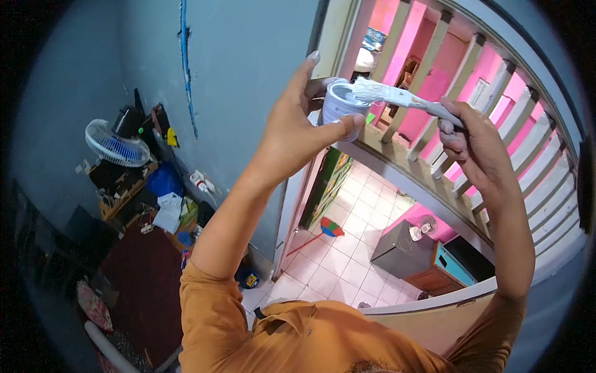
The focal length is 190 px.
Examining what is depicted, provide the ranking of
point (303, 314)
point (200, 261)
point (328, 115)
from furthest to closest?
1. point (303, 314)
2. point (200, 261)
3. point (328, 115)

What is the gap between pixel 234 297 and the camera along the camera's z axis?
26.8 centimetres

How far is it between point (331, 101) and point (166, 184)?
5.633 feet

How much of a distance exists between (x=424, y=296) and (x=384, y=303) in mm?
597

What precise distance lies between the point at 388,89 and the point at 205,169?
929 millimetres

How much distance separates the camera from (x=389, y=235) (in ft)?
6.717

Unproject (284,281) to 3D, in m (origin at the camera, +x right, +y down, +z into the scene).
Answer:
(-0.200, 1.081, 1.958)

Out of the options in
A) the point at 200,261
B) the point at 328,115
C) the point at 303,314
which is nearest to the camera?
the point at 328,115

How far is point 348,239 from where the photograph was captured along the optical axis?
92.62 inches

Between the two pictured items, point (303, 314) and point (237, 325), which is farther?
point (303, 314)

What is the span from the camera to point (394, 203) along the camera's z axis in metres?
2.812

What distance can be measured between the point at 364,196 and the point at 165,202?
2556 millimetres

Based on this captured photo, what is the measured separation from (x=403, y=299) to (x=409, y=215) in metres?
1.146

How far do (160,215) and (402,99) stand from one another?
1.772 m

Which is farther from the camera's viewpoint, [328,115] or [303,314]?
[303,314]

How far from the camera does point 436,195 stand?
308mm

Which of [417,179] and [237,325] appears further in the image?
[417,179]

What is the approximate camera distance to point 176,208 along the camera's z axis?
130.0cm

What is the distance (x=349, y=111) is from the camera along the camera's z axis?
196 millimetres

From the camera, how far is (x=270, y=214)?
74.3cm

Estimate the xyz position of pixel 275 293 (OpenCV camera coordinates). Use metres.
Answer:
(-0.295, 1.210, 1.885)

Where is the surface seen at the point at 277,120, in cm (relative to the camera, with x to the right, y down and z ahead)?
(-2.5, -6.6, 18.6)

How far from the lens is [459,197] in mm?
312
